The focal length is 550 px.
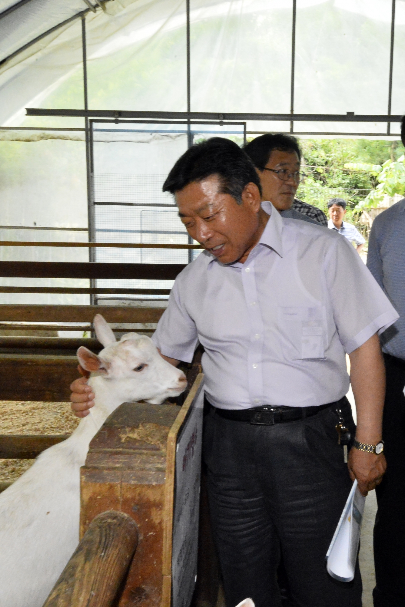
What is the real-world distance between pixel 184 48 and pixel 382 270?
6450 mm

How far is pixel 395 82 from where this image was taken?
24.1ft

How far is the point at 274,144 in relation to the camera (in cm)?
240

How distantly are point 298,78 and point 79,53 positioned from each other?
300 centimetres

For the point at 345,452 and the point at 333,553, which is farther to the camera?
the point at 345,452

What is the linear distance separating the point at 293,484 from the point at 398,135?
6689 millimetres

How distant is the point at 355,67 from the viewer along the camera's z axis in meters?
7.36

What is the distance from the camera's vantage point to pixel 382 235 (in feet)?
6.56

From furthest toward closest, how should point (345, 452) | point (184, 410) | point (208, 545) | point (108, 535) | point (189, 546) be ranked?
point (208, 545)
point (345, 452)
point (189, 546)
point (184, 410)
point (108, 535)

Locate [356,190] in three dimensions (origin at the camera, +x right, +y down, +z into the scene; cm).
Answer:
(428, -314, 1517)

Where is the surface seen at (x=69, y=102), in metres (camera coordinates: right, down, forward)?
(-1.80, -2.72, 7.39)

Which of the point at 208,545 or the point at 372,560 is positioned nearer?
the point at 208,545

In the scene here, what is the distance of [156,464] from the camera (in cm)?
74

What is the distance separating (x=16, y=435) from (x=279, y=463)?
1549 mm

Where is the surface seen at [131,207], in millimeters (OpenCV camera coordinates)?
(-960, -1301, 7398)

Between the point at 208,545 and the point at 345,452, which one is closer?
the point at 345,452

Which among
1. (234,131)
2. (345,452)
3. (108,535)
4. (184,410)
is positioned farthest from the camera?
(234,131)

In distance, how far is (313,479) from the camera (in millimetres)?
1543

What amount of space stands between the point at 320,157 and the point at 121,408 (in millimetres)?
15755

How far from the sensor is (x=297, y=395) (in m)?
1.51

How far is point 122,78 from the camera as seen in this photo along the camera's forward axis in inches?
291

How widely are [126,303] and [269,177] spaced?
524cm

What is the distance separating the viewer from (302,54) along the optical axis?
7.40m
